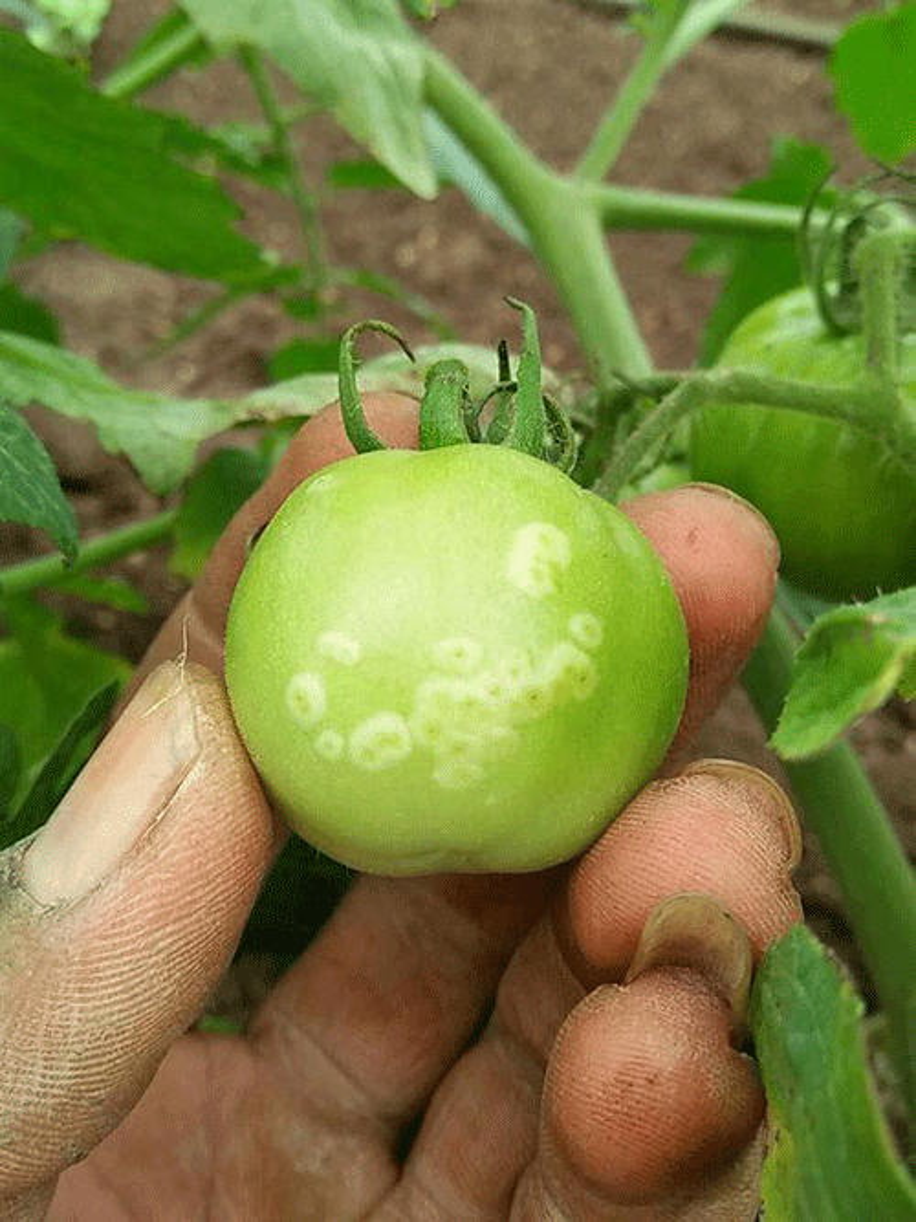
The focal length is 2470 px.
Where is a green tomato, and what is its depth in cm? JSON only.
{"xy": [453, 662], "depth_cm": 20.2}
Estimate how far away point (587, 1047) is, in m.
0.206
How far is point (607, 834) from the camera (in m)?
0.215
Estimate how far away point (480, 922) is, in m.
0.252
